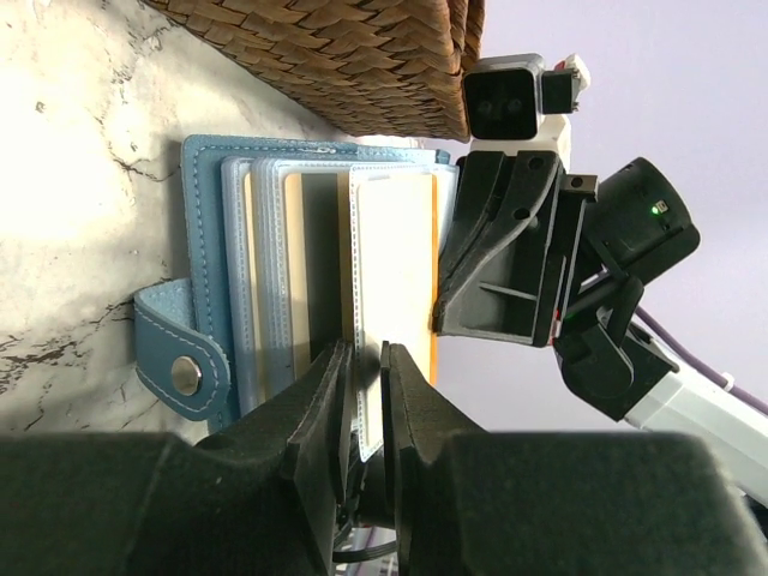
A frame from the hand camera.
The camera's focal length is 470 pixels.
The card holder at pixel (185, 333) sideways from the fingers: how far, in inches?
Left by 1.7 in.
